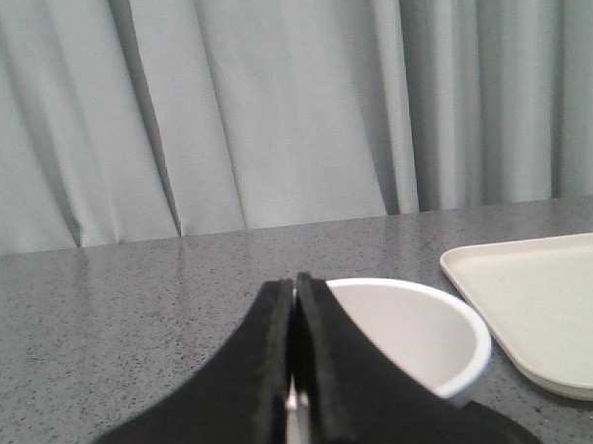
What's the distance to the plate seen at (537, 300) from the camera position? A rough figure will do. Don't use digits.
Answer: thirty-seven centimetres
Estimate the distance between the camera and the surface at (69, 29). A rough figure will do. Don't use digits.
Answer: fifty-seven centimetres
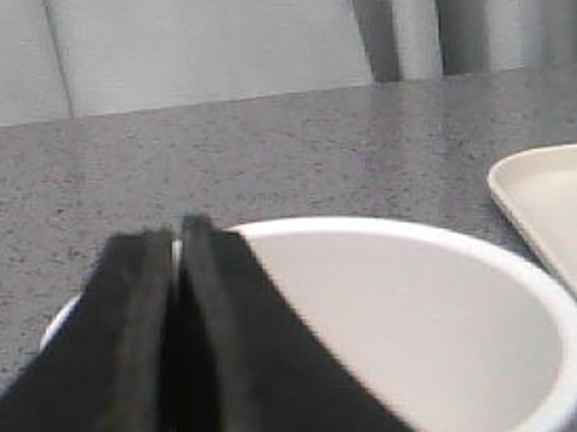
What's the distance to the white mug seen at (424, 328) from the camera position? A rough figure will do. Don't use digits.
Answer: twenty-three centimetres
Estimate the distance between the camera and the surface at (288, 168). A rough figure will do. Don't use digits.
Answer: fifty-two centimetres
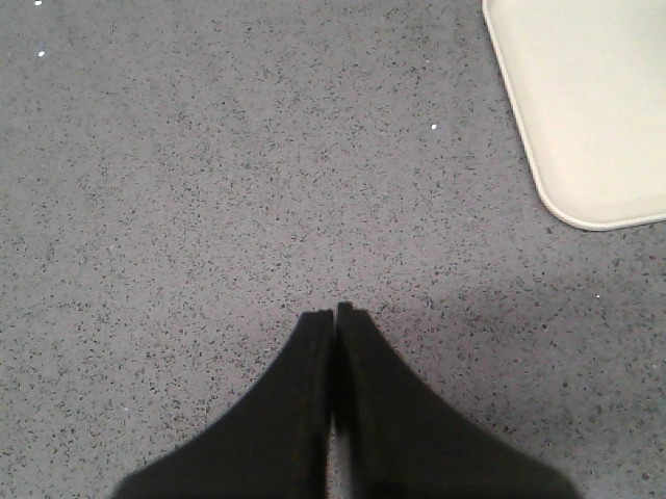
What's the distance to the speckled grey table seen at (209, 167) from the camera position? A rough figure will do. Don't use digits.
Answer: forty centimetres
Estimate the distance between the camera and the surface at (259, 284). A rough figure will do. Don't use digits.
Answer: thirty-five centimetres
